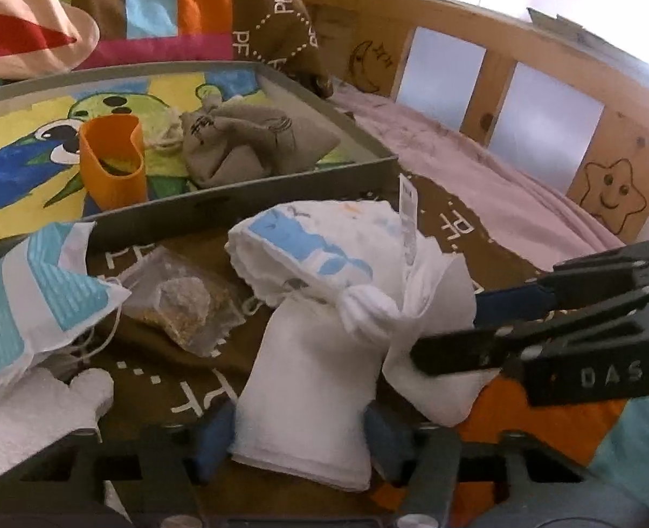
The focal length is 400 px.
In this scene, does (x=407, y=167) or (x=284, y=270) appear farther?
(x=407, y=167)

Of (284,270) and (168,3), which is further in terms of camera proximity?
(168,3)

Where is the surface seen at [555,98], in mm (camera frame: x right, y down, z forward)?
(326, -241, 469)

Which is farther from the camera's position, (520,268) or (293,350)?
(520,268)

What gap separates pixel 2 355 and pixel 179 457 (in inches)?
3.63

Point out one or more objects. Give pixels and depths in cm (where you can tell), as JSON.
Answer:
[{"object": "tray", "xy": [241, 199], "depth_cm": 25.5}, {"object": "grey pouch", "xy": [241, 148], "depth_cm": 28.3}, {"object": "white mitt", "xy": [25, 425], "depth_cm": 10.8}, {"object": "orange cup", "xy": [112, 158], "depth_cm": 27.3}, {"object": "clear packet", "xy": [187, 307]}, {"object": "white sock", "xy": [311, 388], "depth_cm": 16.0}]

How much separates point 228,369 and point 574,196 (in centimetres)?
51.9

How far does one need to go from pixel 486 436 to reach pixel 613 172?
0.45m

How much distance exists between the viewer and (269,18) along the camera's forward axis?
0.45 metres

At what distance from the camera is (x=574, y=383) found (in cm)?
10.0

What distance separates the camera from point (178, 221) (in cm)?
23.1

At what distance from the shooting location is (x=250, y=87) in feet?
1.51

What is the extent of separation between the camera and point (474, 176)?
1.395 feet

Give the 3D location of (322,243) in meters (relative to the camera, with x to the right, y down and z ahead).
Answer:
(-0.001, -0.010, 0.192)

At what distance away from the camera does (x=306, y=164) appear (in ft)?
0.94

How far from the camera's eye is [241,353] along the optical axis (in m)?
0.18

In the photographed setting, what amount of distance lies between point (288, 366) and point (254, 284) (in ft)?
0.18

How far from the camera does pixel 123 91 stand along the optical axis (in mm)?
370
